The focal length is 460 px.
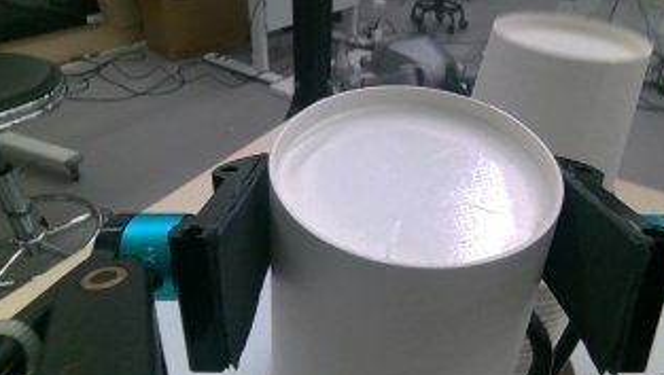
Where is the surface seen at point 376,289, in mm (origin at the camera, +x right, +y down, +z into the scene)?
(7, 17, 76)

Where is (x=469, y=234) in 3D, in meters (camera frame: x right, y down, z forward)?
(0.025, 0.008, 0.081)

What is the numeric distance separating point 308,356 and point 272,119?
184.3 centimetres

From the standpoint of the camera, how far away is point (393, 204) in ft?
0.284

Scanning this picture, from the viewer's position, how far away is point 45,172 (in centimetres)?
155.4

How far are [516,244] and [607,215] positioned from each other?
0.016 metres

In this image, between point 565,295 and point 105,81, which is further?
point 105,81

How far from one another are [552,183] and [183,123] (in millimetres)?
1888

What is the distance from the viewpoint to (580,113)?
147mm

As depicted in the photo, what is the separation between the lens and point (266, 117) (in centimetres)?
191.6

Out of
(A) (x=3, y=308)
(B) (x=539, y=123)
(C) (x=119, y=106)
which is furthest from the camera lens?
(C) (x=119, y=106)

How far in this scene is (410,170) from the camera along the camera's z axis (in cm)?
9.4

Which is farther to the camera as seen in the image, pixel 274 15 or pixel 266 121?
pixel 274 15

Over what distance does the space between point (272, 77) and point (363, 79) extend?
0.434 m

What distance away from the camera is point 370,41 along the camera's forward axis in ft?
8.644

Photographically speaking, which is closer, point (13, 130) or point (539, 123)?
point (539, 123)

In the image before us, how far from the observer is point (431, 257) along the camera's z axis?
7.7cm

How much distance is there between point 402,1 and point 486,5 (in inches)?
27.25

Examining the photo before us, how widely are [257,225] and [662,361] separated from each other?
0.307 m

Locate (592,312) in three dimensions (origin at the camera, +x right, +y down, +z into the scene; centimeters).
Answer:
(4.6, 2.2, 7.9)

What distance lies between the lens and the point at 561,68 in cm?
14.4

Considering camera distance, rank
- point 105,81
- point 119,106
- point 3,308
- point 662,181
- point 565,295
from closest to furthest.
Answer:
point 565,295
point 3,308
point 662,181
point 119,106
point 105,81

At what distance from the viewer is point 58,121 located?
1.837 m
